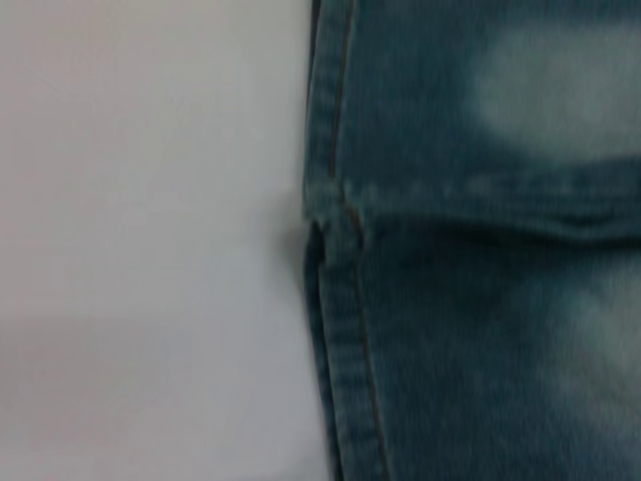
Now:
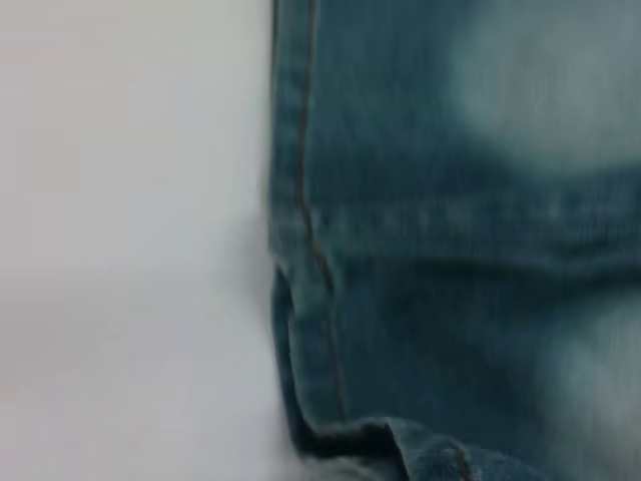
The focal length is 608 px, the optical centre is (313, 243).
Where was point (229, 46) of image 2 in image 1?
[280, 45]
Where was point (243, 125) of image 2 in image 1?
[288, 110]
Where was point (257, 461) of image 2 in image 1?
[283, 396]
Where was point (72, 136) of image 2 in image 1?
[136, 110]
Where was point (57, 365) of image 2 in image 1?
[106, 301]
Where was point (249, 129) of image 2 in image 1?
[293, 114]
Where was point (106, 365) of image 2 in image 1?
[151, 304]
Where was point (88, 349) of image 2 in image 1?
[136, 289]
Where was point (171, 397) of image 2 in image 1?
[208, 336]
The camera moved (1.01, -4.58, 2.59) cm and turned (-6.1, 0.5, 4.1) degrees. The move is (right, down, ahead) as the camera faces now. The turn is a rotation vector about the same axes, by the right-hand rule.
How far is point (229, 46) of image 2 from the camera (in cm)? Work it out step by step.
Same point in image 1: (280, 45)
Lens distortion: small
With the camera's turn undone = (280, 45) rotated by (6.1, -0.5, -4.1) degrees = (256, -26)
Parallax in y = -26 - 46 = -72 px
Pixels from centre = -26 - 243 = -269 px
Depth = (focal length * move down - pixels from centre * move ahead) / parallax = (608 * (-4.58) - (-269) * 2.59) / (-72) = (-2784.64 - (-696.71)) / (-72) = -2087.93 / (-72) = 29.0 cm
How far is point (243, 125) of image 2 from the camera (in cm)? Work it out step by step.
Same point in image 1: (288, 110)
Lens distortion: small
With the camera's turn undone = (288, 110) rotated by (6.1, -0.5, -4.1) degrees = (270, 43)
Parallax in y = 43 - 125 = -82 px
Pixels from centre = 43 - 243 = -200 px
Depth = (focal length * move down - pixels from centre * move ahead) / parallax = (608 * (-4.58) - (-200) * 2.59) / (-82) = (-2784.64 - (-518)) / (-82) = -2266.64 / (-82) = 27.6 cm
